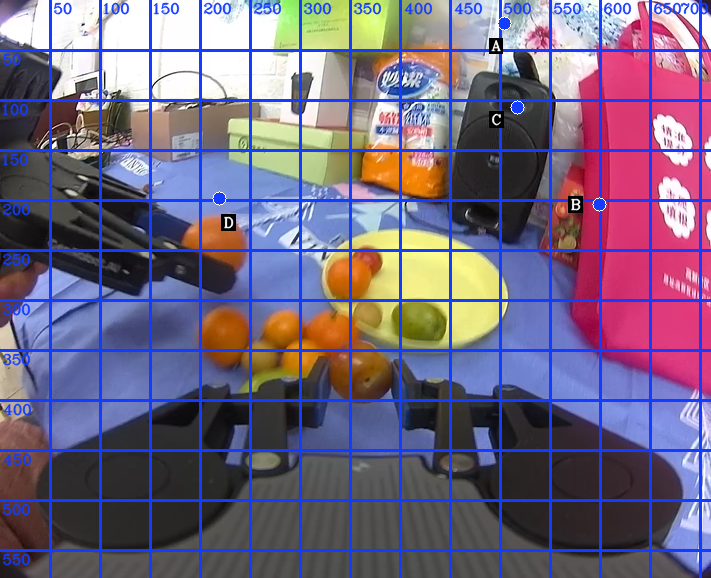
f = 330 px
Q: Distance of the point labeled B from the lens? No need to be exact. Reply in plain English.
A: The point labeled B has a depth from the camera of 279 millimeters.
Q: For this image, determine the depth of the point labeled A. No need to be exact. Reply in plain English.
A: The z-distance from the camera to the point labeled A is 369 millimeters.
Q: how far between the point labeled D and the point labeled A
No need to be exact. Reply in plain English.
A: The point labeled A lies at a distance from the point labeled D of about 544 millimeters.
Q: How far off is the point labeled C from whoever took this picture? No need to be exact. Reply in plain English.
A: The point labeled C lies at roughly 348 millimeters from the camera.
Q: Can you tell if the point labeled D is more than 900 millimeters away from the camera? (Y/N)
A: N.
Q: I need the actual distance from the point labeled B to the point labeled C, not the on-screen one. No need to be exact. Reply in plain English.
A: The real-world distance between the point labeled B and the point labeled C is approximately 168 millimeters.
